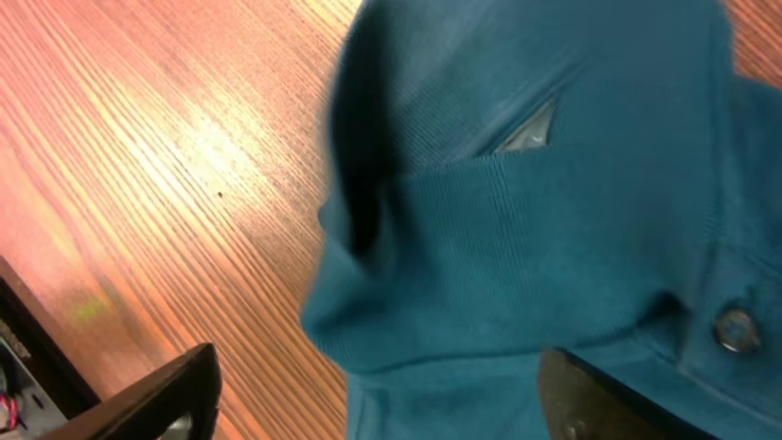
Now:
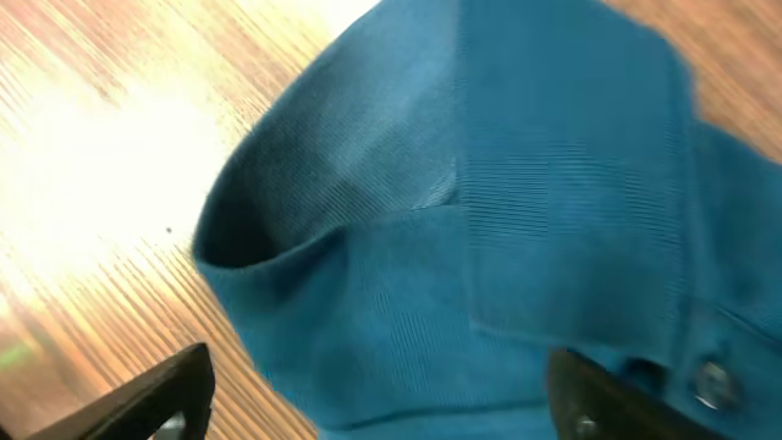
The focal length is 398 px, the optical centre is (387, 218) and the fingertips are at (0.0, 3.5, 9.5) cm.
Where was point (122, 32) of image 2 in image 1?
[183, 11]
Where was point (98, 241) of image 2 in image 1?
[159, 205]
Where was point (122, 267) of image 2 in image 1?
[179, 229]
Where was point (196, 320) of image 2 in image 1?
[242, 279]
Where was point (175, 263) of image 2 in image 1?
[225, 225]
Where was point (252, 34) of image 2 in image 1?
[298, 9]
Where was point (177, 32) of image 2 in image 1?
[231, 9]
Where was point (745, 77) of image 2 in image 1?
out of view
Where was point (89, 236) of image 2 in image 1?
[152, 200]
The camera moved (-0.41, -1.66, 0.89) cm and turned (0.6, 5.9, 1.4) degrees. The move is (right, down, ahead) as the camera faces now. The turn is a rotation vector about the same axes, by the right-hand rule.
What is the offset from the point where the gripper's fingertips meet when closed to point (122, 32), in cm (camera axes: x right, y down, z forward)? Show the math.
In image 1: (183, 11)
Lens distortion: small, but there's too little parallax to triangulate reliably
Estimated depth ≈ 20.9 cm
Right of the camera ≈ -14.1 cm
Down from the camera ≈ -9.9 cm
From the fingertips = (right, down, depth) - fingertips = (-14.1, -9.9, 20.9) - (0.0, 3.5, 9.5) = (-14.1, -13.4, 11.4) cm
Between the fingers? no
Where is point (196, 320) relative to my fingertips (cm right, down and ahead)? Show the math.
In image 1: (242, 279)
Lens distortion: small
Without the rotation = (242, 279) rotated by (-0.6, -5.9, -1.4) degrees = (195, 290)
Parallax in y = 290 - 320 = -30 px
Pixels from centre = 290 - 218 = 72 px
Depth = (focal length * move down - pixels from centre * move ahead) / parallax = (398 * (-1.66) - 72 * 0.89) / (-30) = (-660.68 - 64.08) / (-30) = -724.76 / (-30) = 24.2 cm
Right of the camera = (x - centre x) * depth / focal length = (196 - 387) * 24.2 / 398 = -11.6 cm
Down from the camera = (y - centre y) * depth / focal length = (320 - 218) * 24.2 / 398 = 6.2 cm
From the fingertips = (right, down, depth) - fingertips = (-11.6, 6.2, 24.2) - (0.0, 3.5, 9.5) = (-11.6, 2.7, 14.7) cm
Between the fingers? no
